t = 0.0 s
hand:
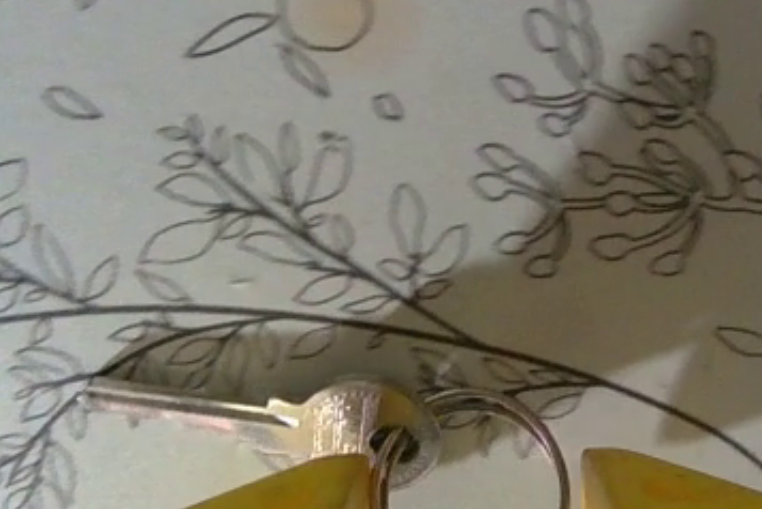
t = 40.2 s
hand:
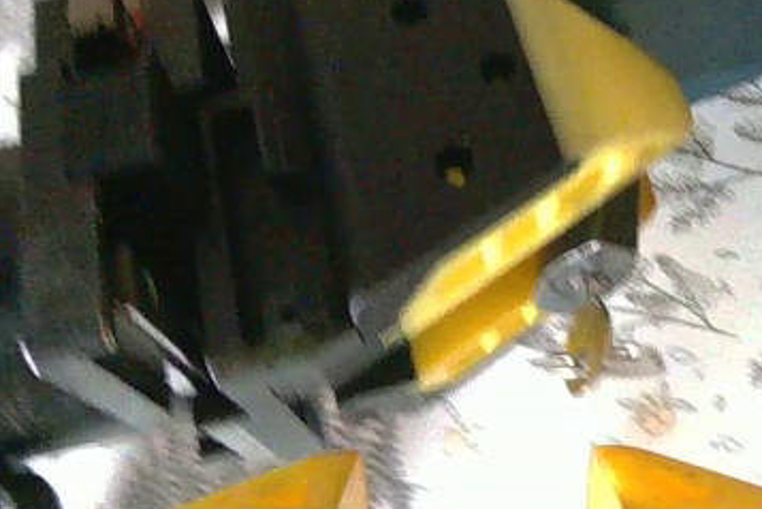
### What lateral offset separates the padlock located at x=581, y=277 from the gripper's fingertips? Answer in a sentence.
It comes to 1.9 centimeters right.

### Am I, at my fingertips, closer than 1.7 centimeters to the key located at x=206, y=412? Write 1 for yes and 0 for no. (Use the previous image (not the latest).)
0

